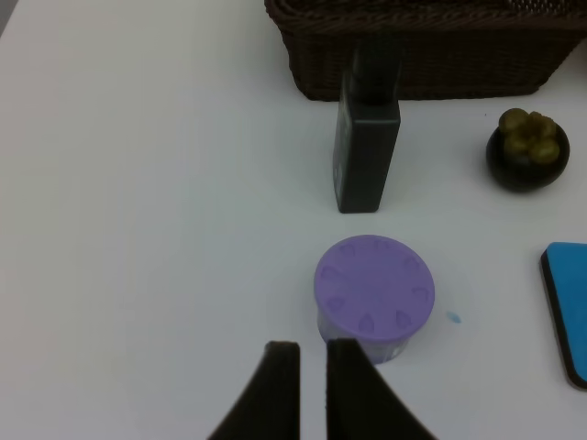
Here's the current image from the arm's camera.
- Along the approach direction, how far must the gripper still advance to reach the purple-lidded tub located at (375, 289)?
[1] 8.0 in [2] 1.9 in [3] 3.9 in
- 1
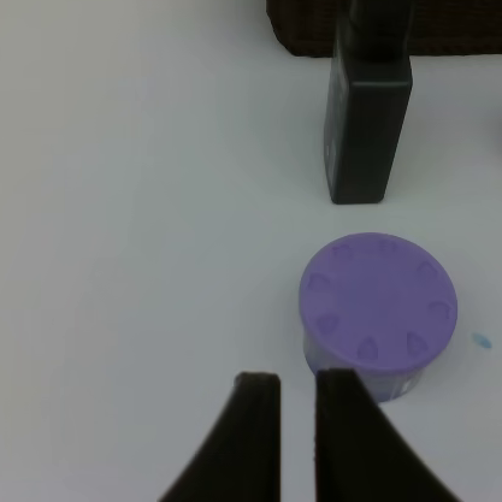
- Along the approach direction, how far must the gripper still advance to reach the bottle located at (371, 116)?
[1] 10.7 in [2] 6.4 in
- 1
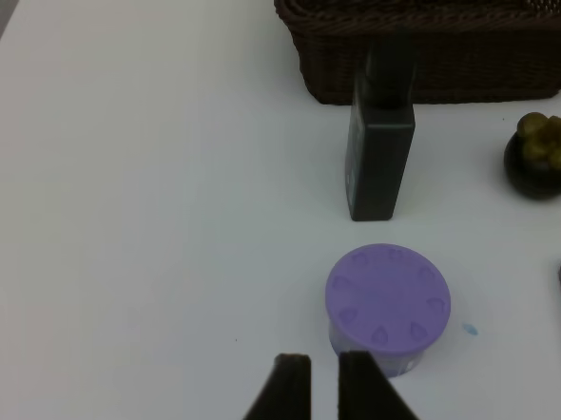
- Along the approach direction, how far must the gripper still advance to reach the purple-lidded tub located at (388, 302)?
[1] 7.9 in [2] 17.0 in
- 1
